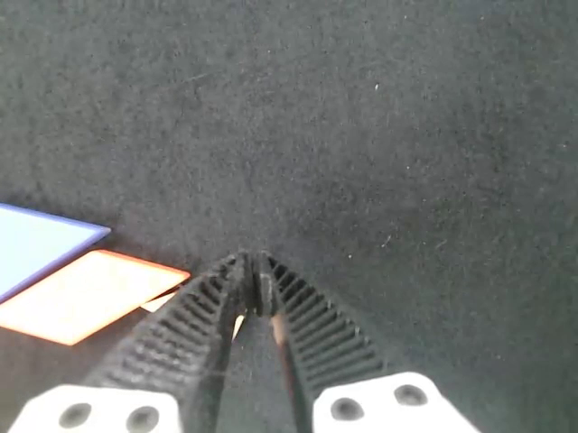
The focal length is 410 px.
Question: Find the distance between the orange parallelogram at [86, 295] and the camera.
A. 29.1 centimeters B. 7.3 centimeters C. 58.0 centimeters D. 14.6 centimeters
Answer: D.

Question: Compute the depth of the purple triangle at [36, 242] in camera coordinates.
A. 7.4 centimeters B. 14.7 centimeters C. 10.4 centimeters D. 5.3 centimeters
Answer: B.

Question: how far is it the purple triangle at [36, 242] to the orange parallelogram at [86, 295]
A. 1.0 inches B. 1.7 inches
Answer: A.

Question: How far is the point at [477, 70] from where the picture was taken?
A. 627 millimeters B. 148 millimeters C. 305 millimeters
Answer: B.

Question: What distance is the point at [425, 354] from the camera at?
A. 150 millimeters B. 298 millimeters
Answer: A.

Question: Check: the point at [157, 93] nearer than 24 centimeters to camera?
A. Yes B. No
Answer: A.

